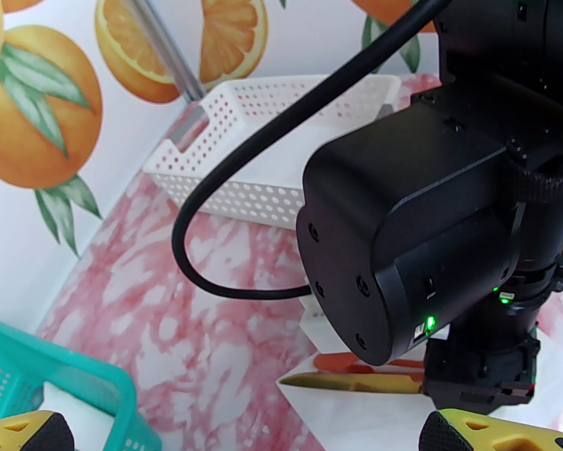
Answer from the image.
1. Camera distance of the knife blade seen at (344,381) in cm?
~31.8 cm.
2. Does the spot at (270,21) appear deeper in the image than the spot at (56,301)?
Yes.
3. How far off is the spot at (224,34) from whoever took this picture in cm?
~71.5 cm.
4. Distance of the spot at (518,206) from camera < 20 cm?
Yes.
